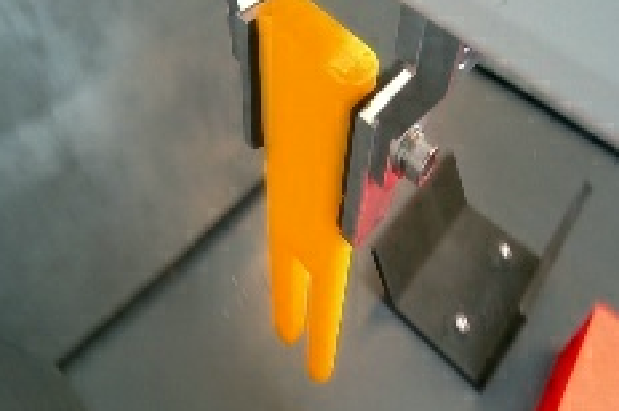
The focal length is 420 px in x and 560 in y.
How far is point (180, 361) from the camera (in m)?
0.307
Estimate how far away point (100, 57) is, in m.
0.318
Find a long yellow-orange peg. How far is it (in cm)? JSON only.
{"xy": [313, 70], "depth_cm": 11.5}
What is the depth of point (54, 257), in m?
0.295
